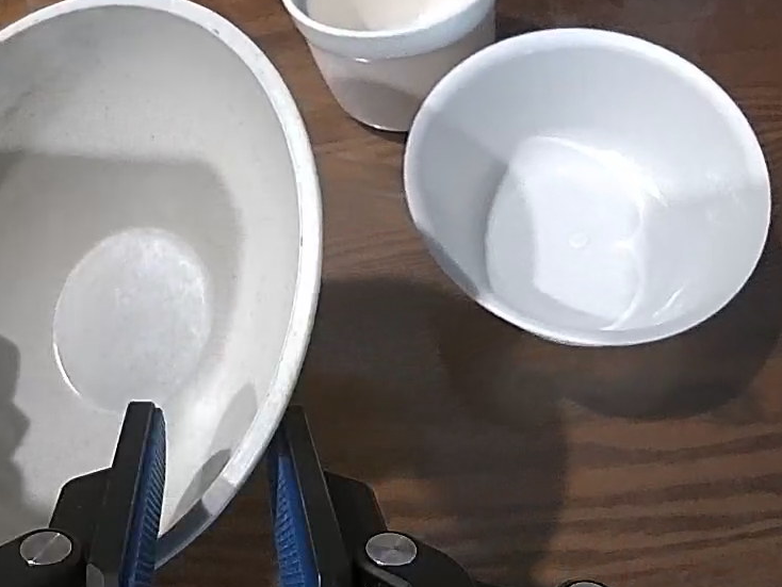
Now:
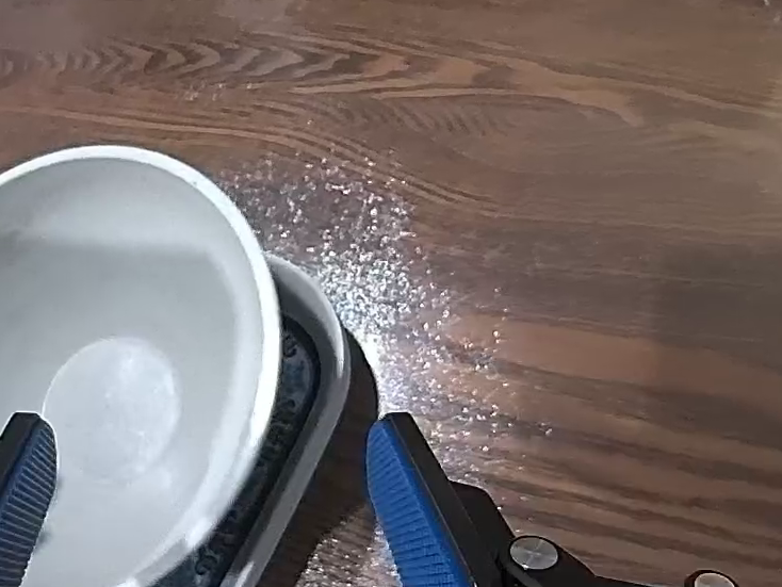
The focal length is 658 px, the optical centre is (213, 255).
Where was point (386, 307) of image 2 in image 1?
out of view
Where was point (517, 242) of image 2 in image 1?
hidden
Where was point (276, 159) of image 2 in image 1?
out of view
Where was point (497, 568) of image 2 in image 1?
on the gripper
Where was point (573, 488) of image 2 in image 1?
hidden
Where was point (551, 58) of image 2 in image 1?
hidden
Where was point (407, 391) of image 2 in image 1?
out of view
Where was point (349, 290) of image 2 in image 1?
out of view
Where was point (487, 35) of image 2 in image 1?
hidden
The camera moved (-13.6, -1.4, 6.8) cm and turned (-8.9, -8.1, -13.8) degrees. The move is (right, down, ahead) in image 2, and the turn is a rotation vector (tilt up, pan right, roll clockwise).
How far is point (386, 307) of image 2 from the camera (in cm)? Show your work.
In image 1: out of view, so can't triangulate
Depth ≈ 21.9 cm
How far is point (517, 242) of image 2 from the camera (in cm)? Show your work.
In image 1: hidden, so can't triangulate
Depth ≈ 21.2 cm
